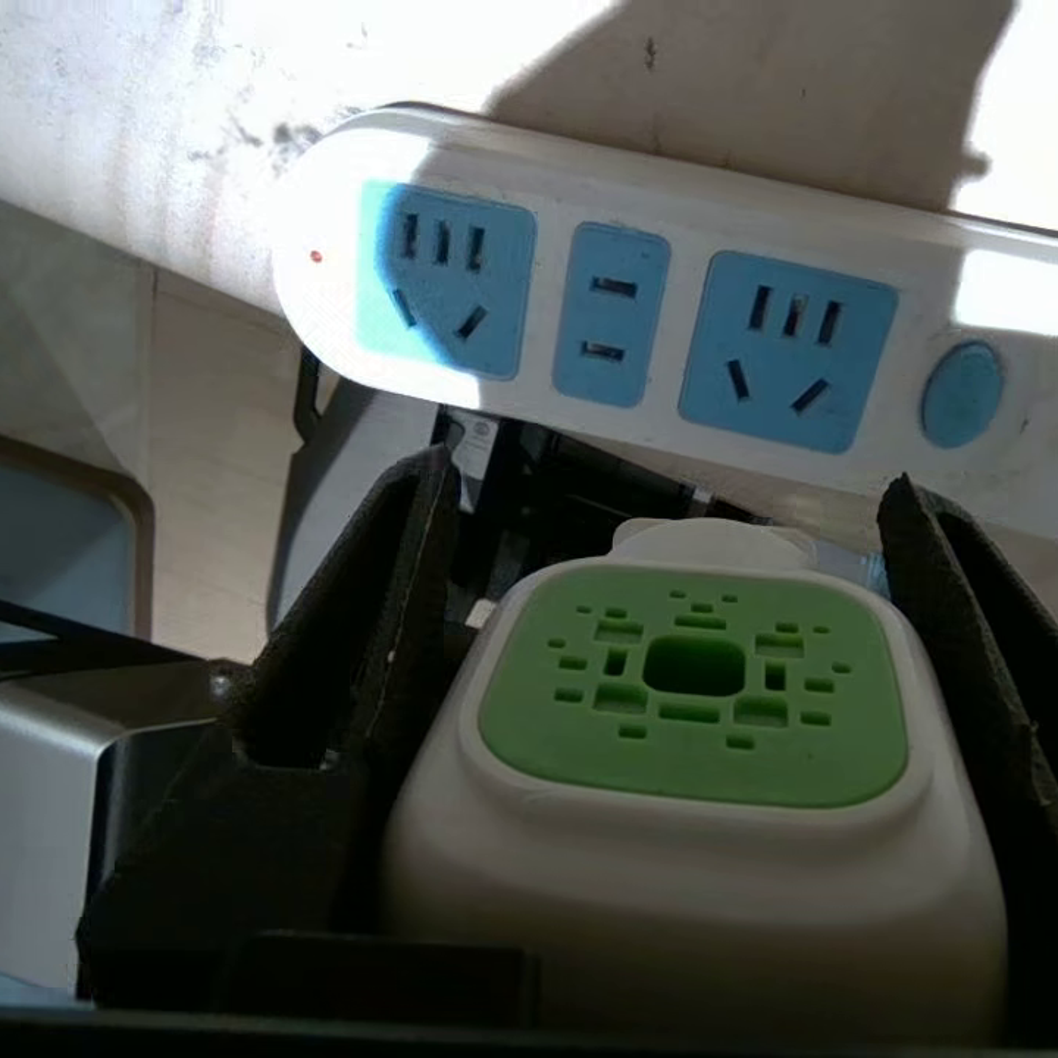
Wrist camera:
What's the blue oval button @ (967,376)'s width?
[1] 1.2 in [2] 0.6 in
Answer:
2
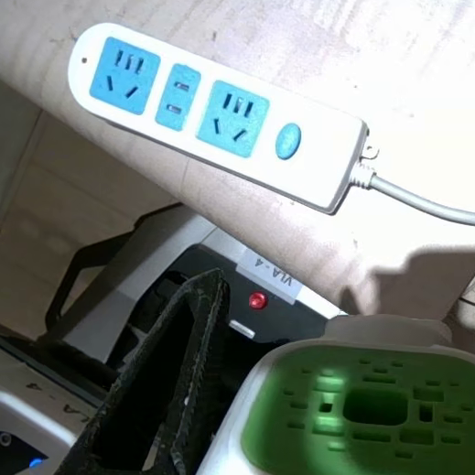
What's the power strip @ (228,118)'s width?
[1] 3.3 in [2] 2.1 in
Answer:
2
